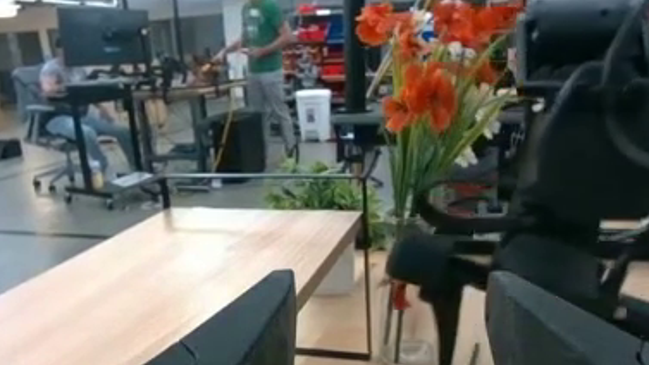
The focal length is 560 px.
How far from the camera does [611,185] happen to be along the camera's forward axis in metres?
0.265

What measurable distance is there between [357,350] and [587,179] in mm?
315

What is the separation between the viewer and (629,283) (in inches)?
26.05

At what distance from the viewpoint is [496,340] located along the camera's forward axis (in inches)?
3.82

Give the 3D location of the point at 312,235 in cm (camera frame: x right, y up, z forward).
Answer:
(-0.9, -4.0, 42.4)

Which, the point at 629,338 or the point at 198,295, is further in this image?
the point at 198,295

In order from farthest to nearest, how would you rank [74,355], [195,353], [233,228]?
1. [233,228]
2. [74,355]
3. [195,353]

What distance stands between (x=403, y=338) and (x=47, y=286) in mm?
318

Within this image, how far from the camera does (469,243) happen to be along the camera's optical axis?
1.174ft

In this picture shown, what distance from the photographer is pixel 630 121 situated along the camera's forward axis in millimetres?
264

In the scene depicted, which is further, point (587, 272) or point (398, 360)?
point (398, 360)

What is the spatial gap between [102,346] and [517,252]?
0.751 ft

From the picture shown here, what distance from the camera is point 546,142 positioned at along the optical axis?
27.3cm

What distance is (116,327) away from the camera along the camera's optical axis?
308 mm

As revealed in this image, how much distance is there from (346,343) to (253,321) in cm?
47.7

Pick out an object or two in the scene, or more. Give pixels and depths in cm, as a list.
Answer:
- shelf [133, 296]: 34.6 cm

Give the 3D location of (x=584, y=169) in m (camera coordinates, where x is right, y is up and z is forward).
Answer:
(0.127, 0.006, 0.268)

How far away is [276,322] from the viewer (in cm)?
8.5
